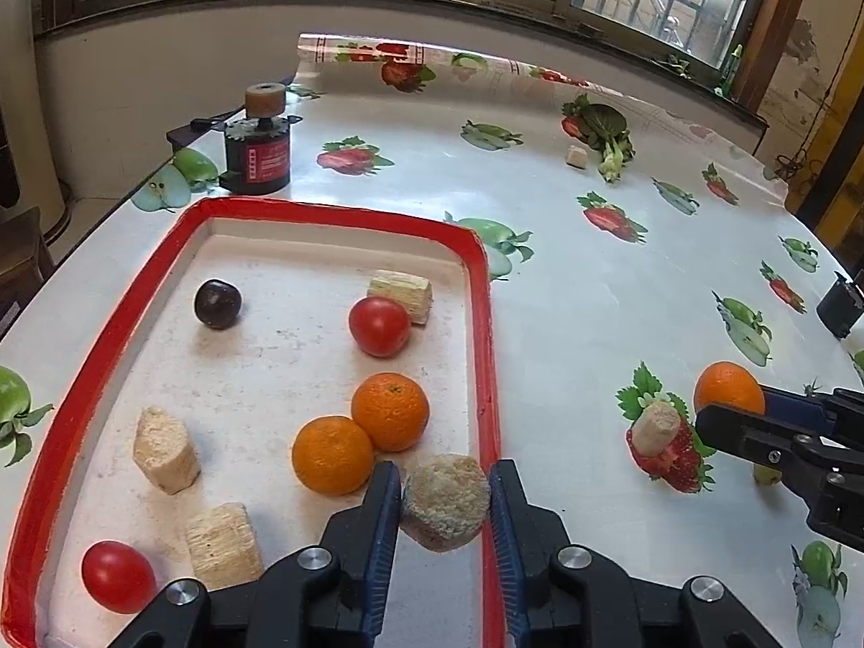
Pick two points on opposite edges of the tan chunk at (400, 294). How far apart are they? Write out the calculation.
Physical span ~ 3.7 cm
Opposite edges: (368, 286), (430, 303)
Apparent span = sqrt((430 - 368)**2 + (303 - 286)**2) = 64 px
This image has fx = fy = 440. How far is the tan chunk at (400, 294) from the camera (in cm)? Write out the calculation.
Depth = focal length * physical span / apparent span = 440 * 3.7 / 64 = 25.4 cm
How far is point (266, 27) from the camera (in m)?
1.007
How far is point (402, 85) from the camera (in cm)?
52.8
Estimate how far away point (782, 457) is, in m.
0.125
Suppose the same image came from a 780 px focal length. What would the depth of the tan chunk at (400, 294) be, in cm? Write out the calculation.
Depth = focal length * physical span / apparent span = 780 * 3.7 / 64 = 45.1 cm
